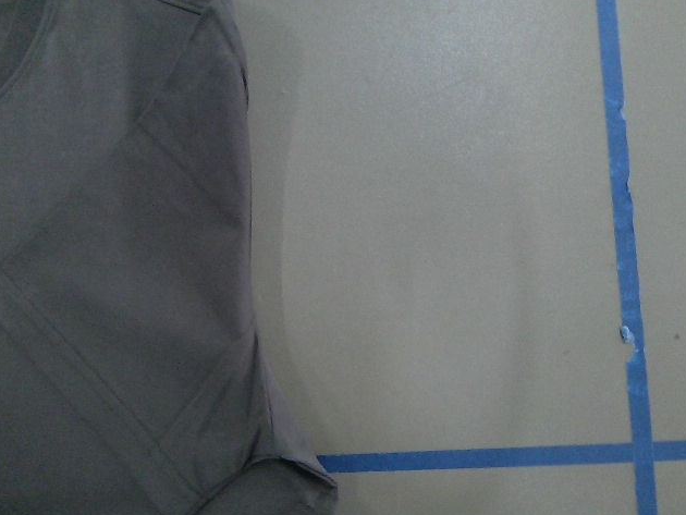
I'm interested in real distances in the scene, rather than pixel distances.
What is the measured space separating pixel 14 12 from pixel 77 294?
0.172m

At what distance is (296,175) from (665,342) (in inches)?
8.30

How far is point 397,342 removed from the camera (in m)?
0.267

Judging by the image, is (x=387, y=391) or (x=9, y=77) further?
(x=9, y=77)

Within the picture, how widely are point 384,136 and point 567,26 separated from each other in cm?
11.4

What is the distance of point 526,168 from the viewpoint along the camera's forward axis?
26.6 cm

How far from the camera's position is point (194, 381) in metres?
0.270

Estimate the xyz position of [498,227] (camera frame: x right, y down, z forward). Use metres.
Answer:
(0.082, -0.016, 0.266)

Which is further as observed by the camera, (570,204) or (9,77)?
(9,77)

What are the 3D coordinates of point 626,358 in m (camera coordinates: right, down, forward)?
(0.145, 0.052, 0.257)

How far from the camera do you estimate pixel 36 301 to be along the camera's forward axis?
28.2 cm

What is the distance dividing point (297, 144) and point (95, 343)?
0.156 m

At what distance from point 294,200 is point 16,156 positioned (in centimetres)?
16.5

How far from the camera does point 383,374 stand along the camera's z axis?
0.876 feet

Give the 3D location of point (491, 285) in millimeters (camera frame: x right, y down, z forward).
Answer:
(78, 15, 265)

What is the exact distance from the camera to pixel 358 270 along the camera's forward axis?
0.890 ft

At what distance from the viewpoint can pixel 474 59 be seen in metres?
0.272

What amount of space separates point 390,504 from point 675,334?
171 millimetres

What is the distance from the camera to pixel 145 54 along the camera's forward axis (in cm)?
28.7

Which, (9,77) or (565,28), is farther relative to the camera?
(9,77)

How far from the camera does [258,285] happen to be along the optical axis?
275 mm
